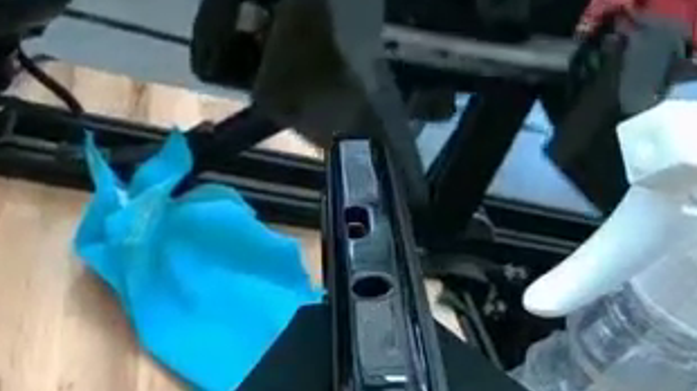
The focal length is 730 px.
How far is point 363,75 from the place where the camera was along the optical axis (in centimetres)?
21.8

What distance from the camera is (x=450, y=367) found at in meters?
0.083

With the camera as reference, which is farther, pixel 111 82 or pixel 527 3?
pixel 111 82

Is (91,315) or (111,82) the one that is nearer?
(91,315)

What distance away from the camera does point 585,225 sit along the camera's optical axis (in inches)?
26.66

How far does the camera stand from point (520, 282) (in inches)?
24.93

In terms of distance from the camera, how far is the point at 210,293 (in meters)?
0.465

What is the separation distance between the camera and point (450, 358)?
8.6cm

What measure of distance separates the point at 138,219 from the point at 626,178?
0.292 meters

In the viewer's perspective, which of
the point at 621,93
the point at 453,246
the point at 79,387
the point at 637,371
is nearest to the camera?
the point at 637,371

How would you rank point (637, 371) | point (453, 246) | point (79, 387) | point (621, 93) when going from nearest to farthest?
point (637, 371), point (621, 93), point (79, 387), point (453, 246)

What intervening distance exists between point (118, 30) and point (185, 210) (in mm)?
2179

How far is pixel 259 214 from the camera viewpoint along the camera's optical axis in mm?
563

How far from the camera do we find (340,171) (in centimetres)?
11.2

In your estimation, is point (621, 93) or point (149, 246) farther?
point (149, 246)

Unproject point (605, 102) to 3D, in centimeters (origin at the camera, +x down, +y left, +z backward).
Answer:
(-3.3, -9.2, -26.9)

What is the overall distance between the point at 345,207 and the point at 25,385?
1.093 feet

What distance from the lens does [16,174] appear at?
50.2 cm

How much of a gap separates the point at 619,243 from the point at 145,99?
0.511 meters

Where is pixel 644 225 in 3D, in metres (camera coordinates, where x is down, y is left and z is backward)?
(0.008, -0.073, -0.185)

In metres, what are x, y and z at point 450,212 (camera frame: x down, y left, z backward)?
(0.014, -0.080, -0.583)

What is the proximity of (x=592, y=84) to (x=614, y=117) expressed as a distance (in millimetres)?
20

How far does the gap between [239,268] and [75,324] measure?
0.377 ft
